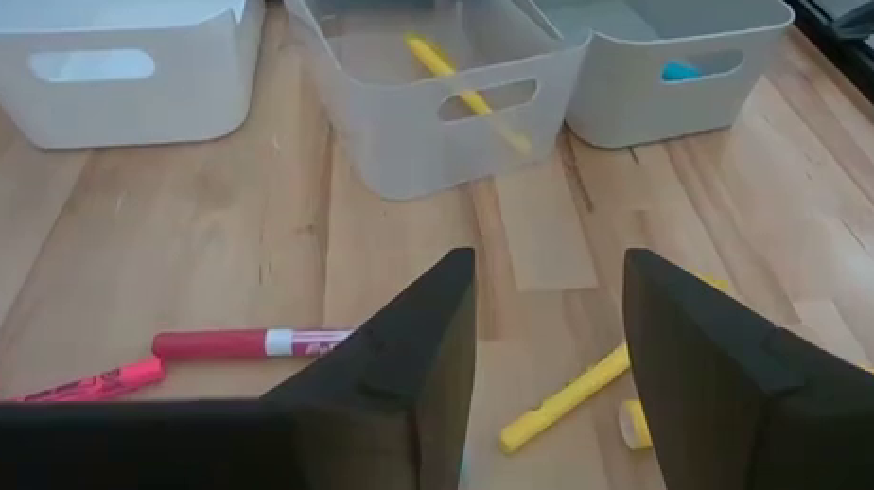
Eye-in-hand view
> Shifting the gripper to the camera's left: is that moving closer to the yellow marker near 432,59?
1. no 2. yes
2.
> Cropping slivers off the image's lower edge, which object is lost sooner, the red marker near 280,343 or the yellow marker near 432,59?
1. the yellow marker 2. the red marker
2.
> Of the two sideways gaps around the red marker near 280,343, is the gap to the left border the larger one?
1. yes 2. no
2.
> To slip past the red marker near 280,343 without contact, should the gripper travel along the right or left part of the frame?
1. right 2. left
1.
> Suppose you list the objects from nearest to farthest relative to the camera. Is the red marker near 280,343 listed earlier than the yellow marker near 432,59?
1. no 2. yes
2.
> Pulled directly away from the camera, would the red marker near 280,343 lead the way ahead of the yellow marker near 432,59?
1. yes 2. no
2.
